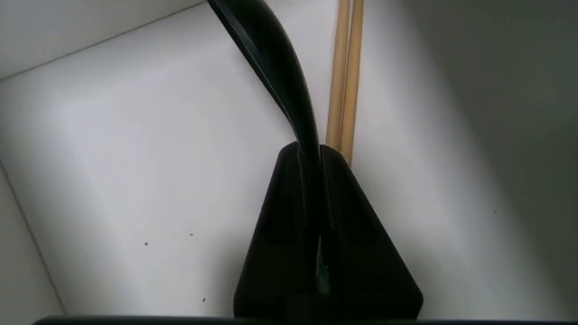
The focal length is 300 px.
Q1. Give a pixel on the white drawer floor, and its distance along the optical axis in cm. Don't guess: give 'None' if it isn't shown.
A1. (135, 181), 14.2 cm

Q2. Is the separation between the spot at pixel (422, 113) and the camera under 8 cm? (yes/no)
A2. No.

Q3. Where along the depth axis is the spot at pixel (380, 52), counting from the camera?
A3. Approximately 16.6 cm.

